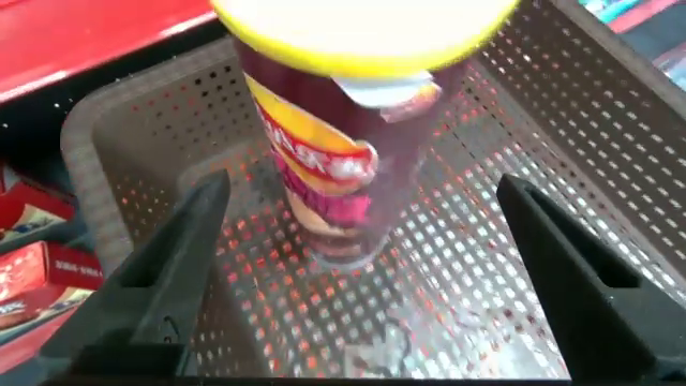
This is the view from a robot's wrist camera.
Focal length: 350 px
Seen from the camera, of the spot at pixel (323, 105) and the spot at pixel (161, 48) the further one is the spot at pixel (161, 48).
In the real scene, the spot at pixel (367, 165) and the spot at pixel (567, 262) are separated by 5.6 cm, point to point.
The picture puts the spot at pixel (367, 165) at a depth of 9.8 cm.
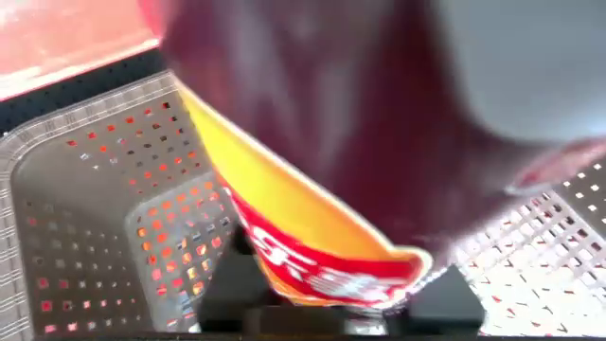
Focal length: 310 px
Seen from the camera, of the spot at pixel (580, 278) and the spot at pixel (118, 48) the further one is the spot at pixel (580, 278).
In the real scene, the spot at pixel (100, 61) and the spot at pixel (26, 20) are separated by 3.5 cm, point to point.
The picture puts the spot at pixel (100, 61) at a depth of 17.4 cm.
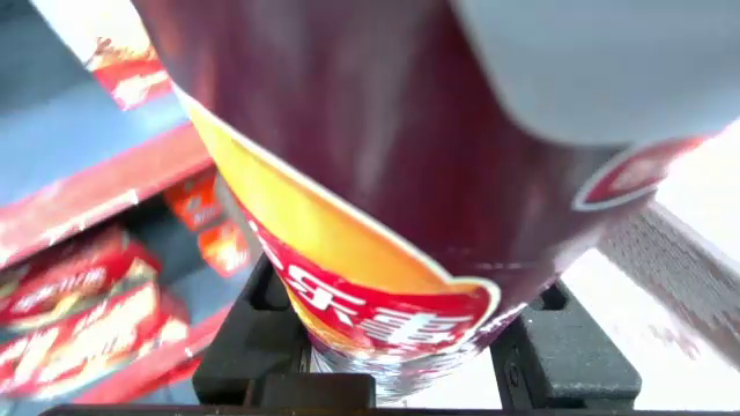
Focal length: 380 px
Seen from the camera, of the spot at pixel (153, 68) and the spot at pixel (236, 284) the further one is the spot at pixel (236, 284).
In the real scene, the spot at pixel (153, 68) and the spot at pixel (236, 284) are separated by 49.8 cm, point to point.
